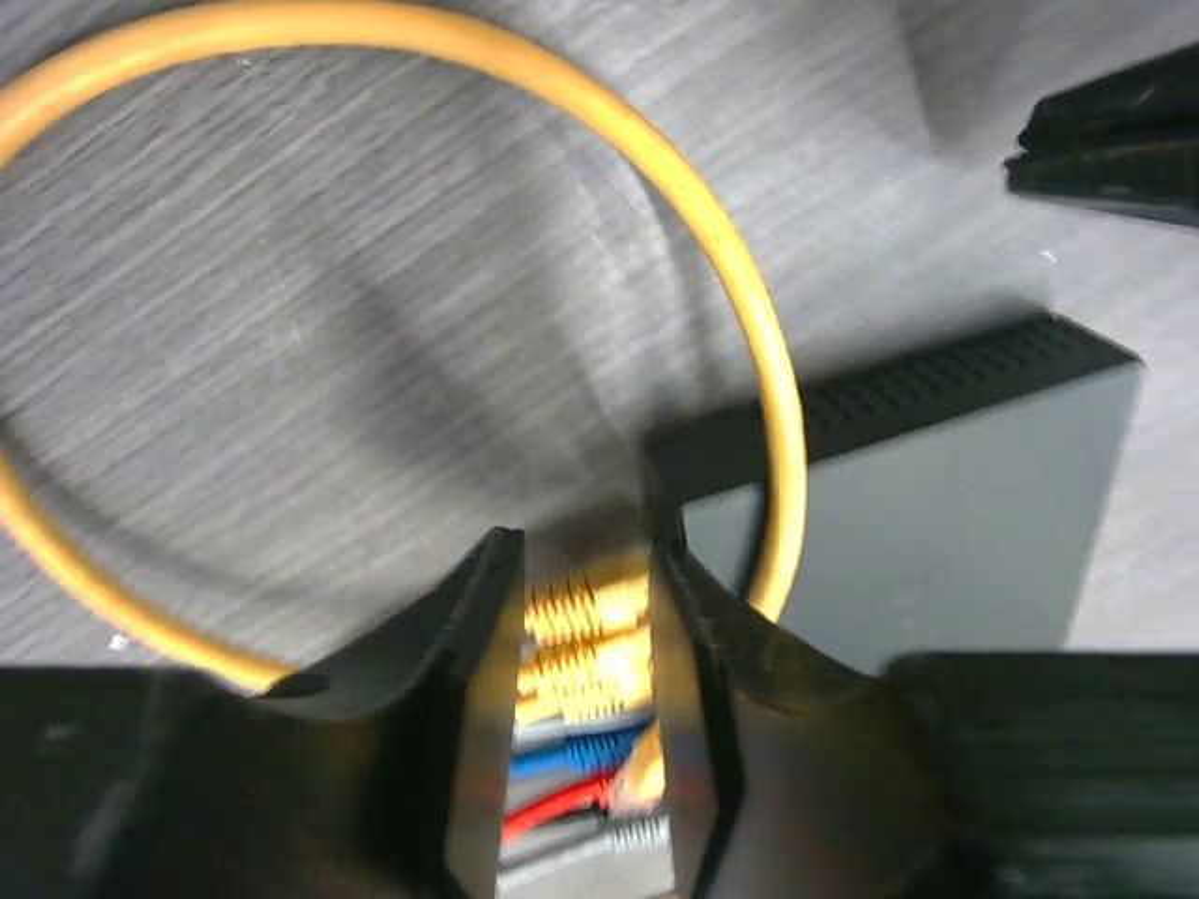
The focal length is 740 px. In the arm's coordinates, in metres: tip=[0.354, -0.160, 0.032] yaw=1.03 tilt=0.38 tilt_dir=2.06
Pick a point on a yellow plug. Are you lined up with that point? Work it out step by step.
Yellow plug: at (596, 600)
Spot straight below the gripper: (568, 492)
Error right in the picture ≈ 0.004 m
Error up in the picture ≈ -0.022 m
Picture right, in the arm's axes = (cos(yaw), sin(yaw)) = (cos(1.03), sin(1.03)) = (0.515, 0.857)
Picture up, in the arm's axes = (-sin(yaw), cos(yaw)) = (-0.857, 0.515)
Move = error right × picture right + error up × picture up = 0.004 × (0.515, 0.857) + (-0.022) × (-0.857, 0.515) = (0.021, -0.008) m
Goal = tip + move = (0.354, -0.160) + (0.021, -0.008) = (0.375, -0.168) m
Distance to move = √(0.021² + (-0.008)²) = 0.022 m
Lined up (within 0.02 m)? 0.022 ≥ 0.02, so no
